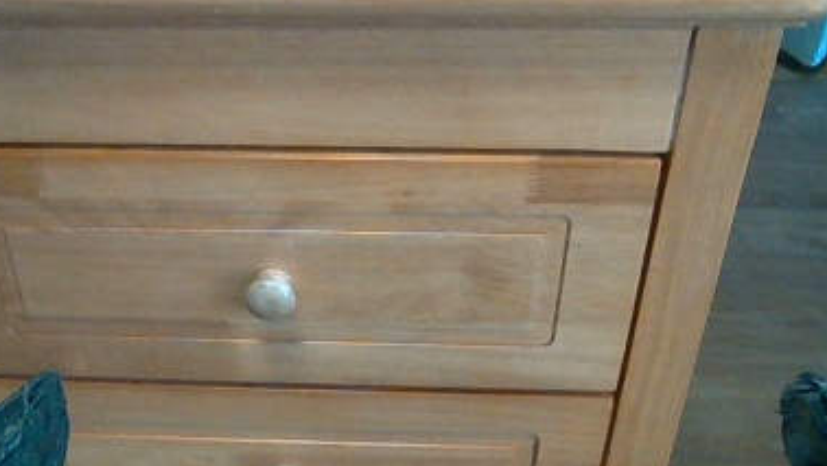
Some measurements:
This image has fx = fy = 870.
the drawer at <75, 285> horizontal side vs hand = left
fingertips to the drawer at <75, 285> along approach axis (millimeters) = 327
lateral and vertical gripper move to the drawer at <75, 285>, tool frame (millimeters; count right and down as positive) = (-158, 220)
